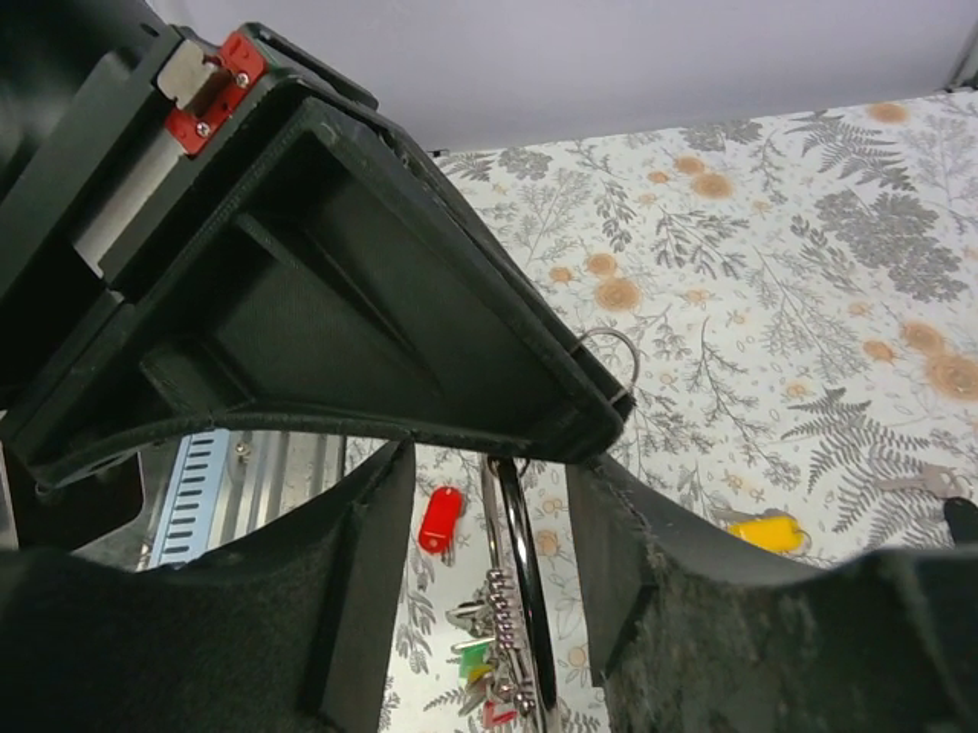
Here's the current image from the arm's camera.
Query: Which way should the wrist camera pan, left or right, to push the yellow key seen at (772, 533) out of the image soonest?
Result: left
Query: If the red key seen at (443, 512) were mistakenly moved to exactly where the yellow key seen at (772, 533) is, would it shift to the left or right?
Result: right
